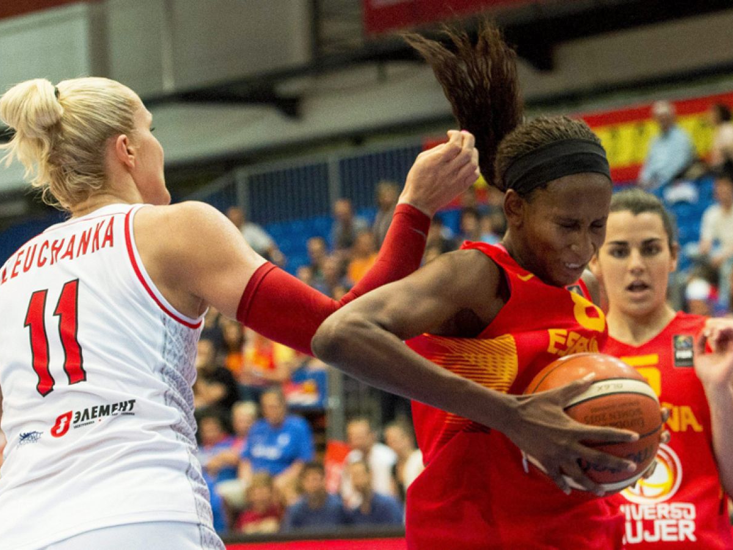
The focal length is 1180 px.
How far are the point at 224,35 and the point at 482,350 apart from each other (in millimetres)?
13177

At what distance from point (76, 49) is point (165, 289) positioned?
1441 cm

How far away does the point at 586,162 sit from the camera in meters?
2.48

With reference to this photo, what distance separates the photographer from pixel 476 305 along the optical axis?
2437 millimetres

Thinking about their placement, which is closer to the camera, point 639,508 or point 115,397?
point 115,397

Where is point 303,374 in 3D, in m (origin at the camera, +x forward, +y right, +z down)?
(10.54, -0.57, 0.90)

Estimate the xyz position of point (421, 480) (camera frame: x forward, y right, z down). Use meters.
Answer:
(2.56, 0.12, 0.45)

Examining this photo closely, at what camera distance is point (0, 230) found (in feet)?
62.8

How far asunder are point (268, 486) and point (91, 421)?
646cm

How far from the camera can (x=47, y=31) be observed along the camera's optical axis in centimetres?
1611

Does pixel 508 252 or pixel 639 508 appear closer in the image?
pixel 508 252

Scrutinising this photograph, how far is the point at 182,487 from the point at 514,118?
1208 mm

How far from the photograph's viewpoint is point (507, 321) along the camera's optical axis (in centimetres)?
248

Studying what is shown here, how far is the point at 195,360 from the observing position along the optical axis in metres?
2.42

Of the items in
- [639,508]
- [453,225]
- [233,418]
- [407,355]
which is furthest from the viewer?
[453,225]

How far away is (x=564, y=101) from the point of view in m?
12.9

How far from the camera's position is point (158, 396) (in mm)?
2324

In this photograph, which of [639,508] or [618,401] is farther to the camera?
[639,508]

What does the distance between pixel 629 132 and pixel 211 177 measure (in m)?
7.24

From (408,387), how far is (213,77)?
43.9 feet

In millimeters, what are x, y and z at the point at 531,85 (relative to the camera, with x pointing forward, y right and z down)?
(13337, 1865, -2136)

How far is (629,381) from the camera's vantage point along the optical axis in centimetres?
238

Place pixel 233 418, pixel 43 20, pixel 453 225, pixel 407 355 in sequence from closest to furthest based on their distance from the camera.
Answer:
pixel 407 355 → pixel 233 418 → pixel 453 225 → pixel 43 20
